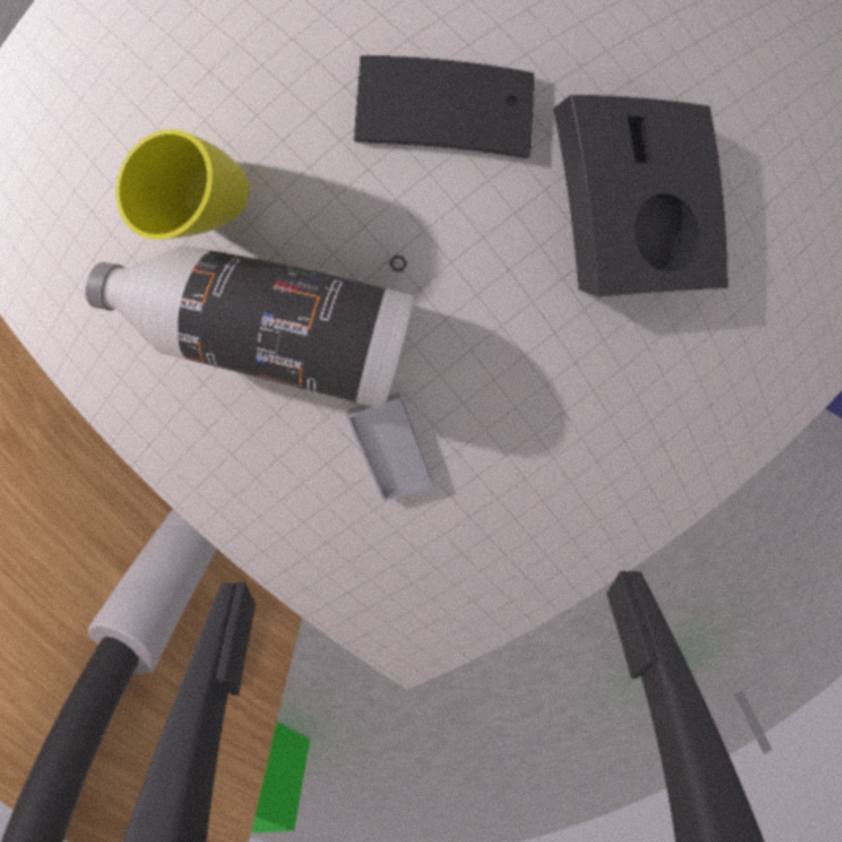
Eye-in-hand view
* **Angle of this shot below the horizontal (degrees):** 67 degrees
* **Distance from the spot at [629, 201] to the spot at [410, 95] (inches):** 5.4 in
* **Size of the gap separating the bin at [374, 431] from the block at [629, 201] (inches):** 5.3 in
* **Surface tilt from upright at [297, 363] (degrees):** 71 degrees
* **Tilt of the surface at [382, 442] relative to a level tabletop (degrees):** 0 degrees
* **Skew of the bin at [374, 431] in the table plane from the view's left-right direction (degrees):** 71 degrees
